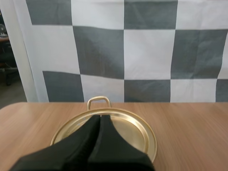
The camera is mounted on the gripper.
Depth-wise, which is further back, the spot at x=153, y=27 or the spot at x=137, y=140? The spot at x=153, y=27
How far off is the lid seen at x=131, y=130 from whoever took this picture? Around 26.0 cm
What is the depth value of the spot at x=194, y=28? Around 41.9 cm
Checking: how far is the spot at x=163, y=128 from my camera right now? Around 35.4 cm
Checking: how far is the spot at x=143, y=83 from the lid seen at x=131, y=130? Around 23.0 cm
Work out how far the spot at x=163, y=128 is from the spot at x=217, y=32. Around 33.5 cm
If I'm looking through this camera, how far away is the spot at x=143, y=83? Around 46.2 cm
